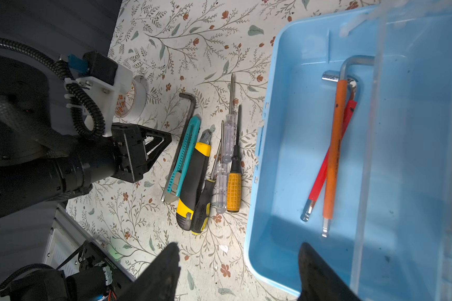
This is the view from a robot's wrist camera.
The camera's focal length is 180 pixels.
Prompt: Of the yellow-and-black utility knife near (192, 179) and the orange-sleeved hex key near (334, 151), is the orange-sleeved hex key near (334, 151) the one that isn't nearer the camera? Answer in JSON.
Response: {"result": "no"}

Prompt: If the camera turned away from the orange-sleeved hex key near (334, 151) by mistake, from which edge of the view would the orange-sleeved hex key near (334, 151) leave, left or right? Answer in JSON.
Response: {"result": "right"}

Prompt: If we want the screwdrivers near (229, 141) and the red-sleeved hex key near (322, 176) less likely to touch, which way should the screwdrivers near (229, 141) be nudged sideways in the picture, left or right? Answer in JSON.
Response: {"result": "left"}

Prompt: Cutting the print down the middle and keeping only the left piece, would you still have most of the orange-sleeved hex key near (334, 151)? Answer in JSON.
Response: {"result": "no"}

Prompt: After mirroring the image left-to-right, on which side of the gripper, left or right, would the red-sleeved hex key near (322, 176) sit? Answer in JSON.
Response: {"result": "left"}

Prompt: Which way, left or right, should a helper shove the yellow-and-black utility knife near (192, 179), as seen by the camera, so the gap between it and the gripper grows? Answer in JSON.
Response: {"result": "left"}

